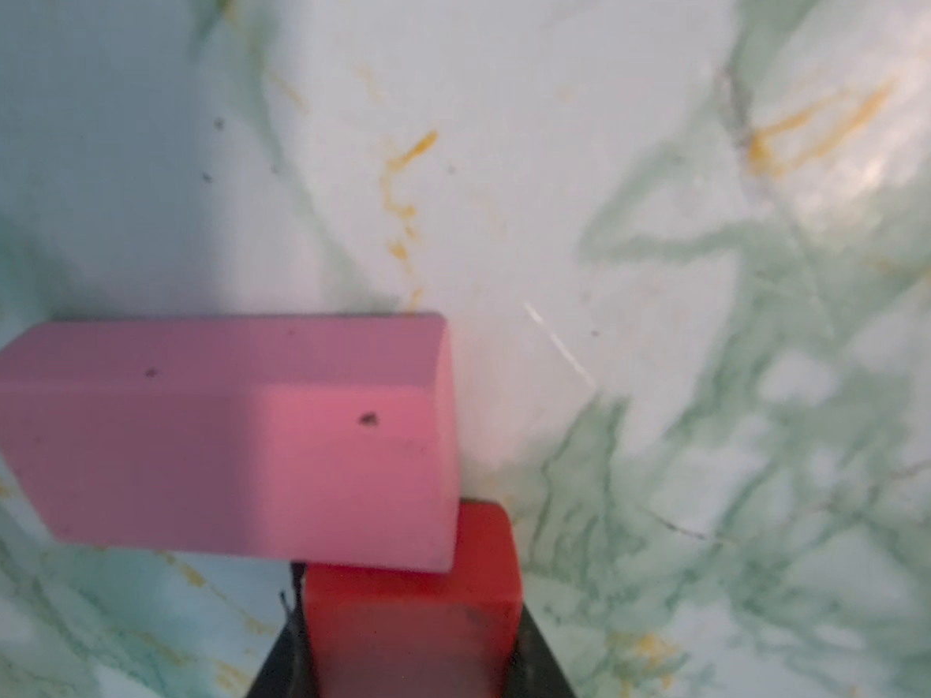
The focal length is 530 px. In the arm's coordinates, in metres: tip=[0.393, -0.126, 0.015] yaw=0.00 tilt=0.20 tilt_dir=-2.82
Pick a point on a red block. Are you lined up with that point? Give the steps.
Red block: pixel (410, 637)
Spot straight below the gripper: (401, 624)
Error right in the image ≈ 0.004 m
Error up in the image ≈ 0.020 m, ignoring height (the point only appears below the landing spot because of the viewpoint)
Image right, in the arm's axes = (cos(yaw), sin(yaw)) = (cos(0.00), sin(0.00)) = (1.000, 0.000)
Image up, in the arm's axes = (-sin(yaw), cos(yaw)) = (0.000, 1.000)
Move = error right × image right + error up × image up = 0.004 × (1.000, 0.000) + 0.020 × (0.000, 1.000) = (0.004, 0.020) m
New position = tip + move = (0.393, -0.126) + (0.004, 0.020) = (0.397, -0.106) m
Distance to move = √(0.004² + 0.020²) = 0.02040 m
Lined up (within 0.02 m)? 0.02040 ≥ 0.02, so no
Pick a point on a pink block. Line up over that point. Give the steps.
Pink block: pixel (258, 437)
Spot straight below the gripper: (401, 624)
Error right in the image ≈ -0.014 m
Error up in the image ≈ 0.051 m
Image right, in the arm's axes = (cos(yaw), sin(yaw)) = (cos(0.00), sin(0.00)) = (1.000, 0.000)
Image up, in the arm's axes = (-sin(yaw), cos(yaw)) = (0.000, 1.000)
Move = error right × image right + error up × image up = -0.014 × (1.000, 0.000) + 0.051 × (0.000, 1.000) = (-0.014, 0.051) m
New position = tip + move = (0.393, -0.126) + (-0.014, 0.051) = (0.379, -0.075) m
Distance to move = √((-0.014)² + 0.051²) = 0.053 m
Already lined up (within 0.02 m)? 0.053 ≥ 0.02, so no
